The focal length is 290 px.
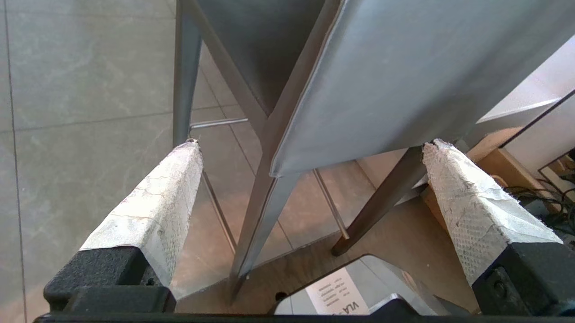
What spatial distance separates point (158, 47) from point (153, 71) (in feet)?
0.523

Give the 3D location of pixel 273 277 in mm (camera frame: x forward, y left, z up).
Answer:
(789, 41, -306)

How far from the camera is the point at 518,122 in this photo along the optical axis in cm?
103.2

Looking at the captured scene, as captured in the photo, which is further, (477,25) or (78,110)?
(78,110)

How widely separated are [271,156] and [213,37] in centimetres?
20.4

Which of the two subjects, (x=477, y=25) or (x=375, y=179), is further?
(x=375, y=179)

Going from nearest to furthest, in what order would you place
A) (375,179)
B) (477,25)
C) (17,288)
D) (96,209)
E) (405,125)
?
(477,25) < (405,125) < (17,288) < (96,209) < (375,179)

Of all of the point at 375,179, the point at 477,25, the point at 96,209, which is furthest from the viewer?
the point at 375,179

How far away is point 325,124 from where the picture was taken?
27.1 cm

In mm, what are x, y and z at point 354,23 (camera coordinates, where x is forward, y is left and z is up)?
(195, -44, 95)

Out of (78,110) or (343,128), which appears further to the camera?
(78,110)

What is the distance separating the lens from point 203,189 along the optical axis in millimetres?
888

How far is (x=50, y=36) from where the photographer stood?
41.31 inches

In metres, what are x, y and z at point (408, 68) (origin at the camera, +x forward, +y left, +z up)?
(0.249, -0.102, 0.083)

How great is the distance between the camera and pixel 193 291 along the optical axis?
2.314 feet

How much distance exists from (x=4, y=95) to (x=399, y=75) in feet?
3.673

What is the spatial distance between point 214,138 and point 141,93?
1.012 feet

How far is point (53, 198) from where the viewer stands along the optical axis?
2.383 feet

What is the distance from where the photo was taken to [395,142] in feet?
1.240

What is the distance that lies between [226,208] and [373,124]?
64.9 cm

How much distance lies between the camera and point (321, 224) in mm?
940

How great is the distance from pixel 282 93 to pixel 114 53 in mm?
1113

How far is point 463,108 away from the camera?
1.235 ft
